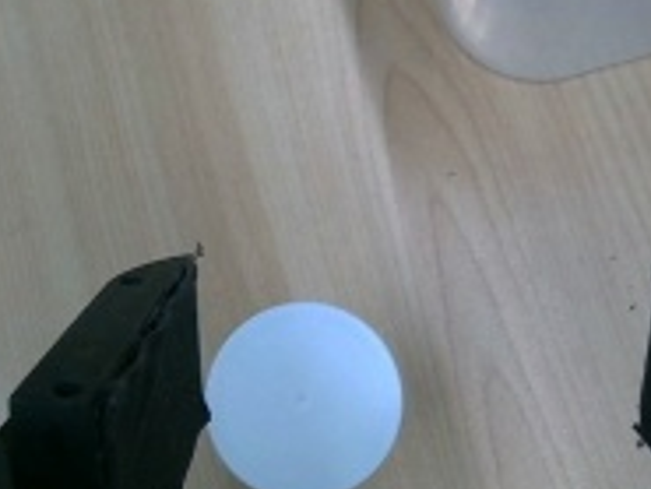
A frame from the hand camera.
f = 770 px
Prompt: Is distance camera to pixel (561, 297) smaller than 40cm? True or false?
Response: True

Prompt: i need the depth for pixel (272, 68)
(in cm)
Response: 22.1cm

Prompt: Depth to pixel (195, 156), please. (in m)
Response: 0.218m

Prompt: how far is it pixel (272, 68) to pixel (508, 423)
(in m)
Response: 0.119m

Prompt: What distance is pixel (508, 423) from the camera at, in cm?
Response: 20.2cm

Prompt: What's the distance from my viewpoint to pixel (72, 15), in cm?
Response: 22.7cm

